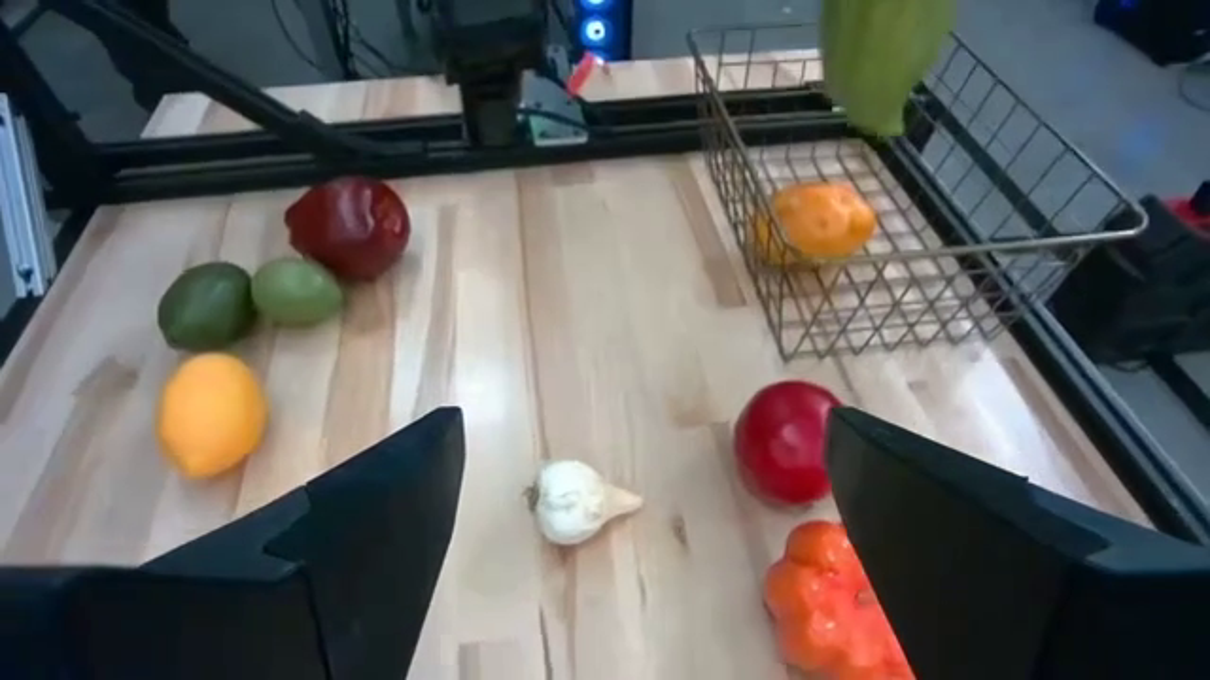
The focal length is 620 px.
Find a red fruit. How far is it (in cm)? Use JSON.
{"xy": [783, 418], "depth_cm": 33.8}
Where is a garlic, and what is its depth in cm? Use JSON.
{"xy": [581, 501], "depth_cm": 32.8}
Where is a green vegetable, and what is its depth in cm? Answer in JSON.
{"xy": [208, 312], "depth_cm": 40.8}
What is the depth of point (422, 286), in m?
0.476
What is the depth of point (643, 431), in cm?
39.5
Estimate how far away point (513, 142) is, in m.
0.563
